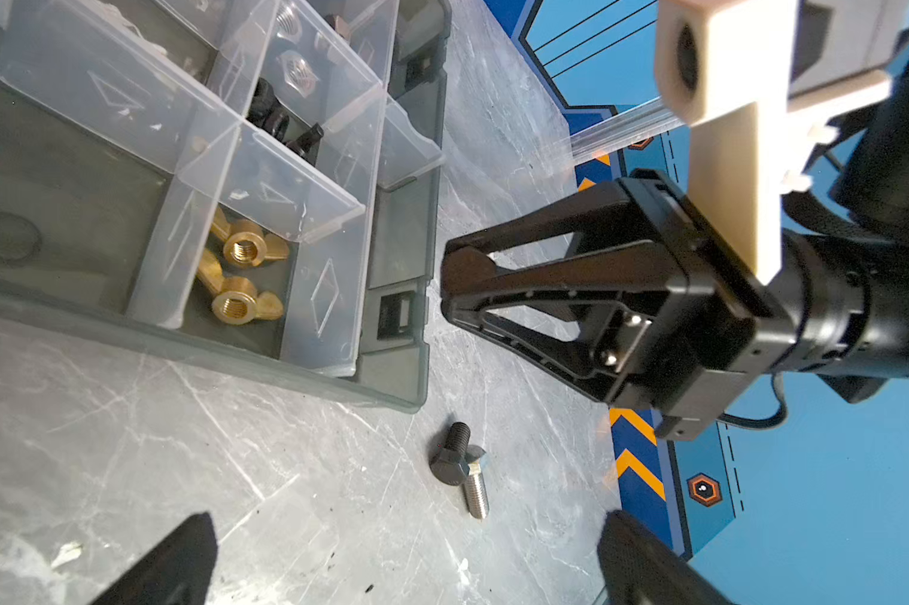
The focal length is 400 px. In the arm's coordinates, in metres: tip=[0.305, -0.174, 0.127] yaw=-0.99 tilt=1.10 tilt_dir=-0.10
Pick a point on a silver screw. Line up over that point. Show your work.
Silver screw: pixel (474, 483)
Going straight down, the gripper lands at: (184, 497)
Offset right in the picture ≈ 0.204 m
Offset up in the picture ≈ -0.010 m (measured in the arm's xy plane; from this camera angle, the point appears above the landing spot)
Picture right, in the arm's axes = (cos(yaw), sin(yaw)) = (cos(-0.99), sin(-0.99)) = (0.549, -0.836)
Picture up, in the arm's axes = (-sin(yaw), cos(yaw)) = (0.836, 0.549)
Move = offset right * picture right + offset up * picture up = 0.204 * (0.549, -0.836) + (-0.010) * (0.836, 0.549) = (0.104, -0.176) m
Goal = tip + move = (0.305, -0.174) + (0.104, -0.176) = (0.409, -0.350) m
Distance to move = sqrt(0.104^2 + (-0.176)^2) = 0.204 m
Lined up to begin with (within 0.02 m)? 0.204 >= 0.02, so no
